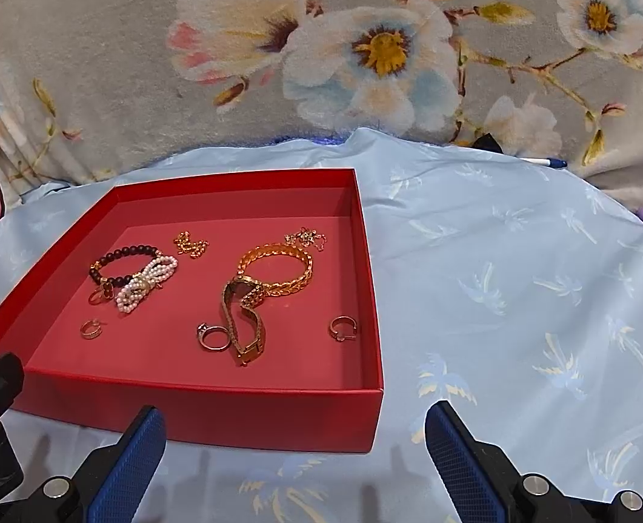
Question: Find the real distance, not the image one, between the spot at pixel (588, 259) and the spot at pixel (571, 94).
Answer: 26.1cm

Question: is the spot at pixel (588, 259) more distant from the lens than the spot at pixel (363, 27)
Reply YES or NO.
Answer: NO

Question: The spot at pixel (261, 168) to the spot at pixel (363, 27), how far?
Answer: 21.4cm

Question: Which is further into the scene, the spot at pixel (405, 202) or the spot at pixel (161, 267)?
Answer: The spot at pixel (405, 202)

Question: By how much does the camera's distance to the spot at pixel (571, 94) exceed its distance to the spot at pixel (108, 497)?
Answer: 33.6cm

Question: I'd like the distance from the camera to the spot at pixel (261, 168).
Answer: 40.6cm

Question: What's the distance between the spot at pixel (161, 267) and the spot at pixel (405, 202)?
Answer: 23.4cm

